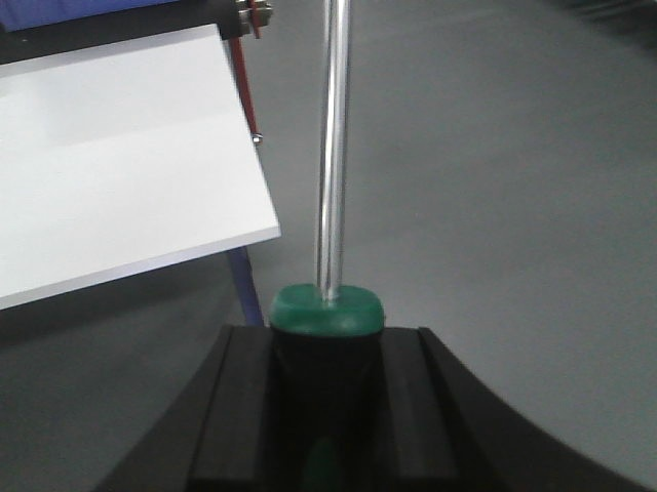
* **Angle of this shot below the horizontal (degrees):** 47
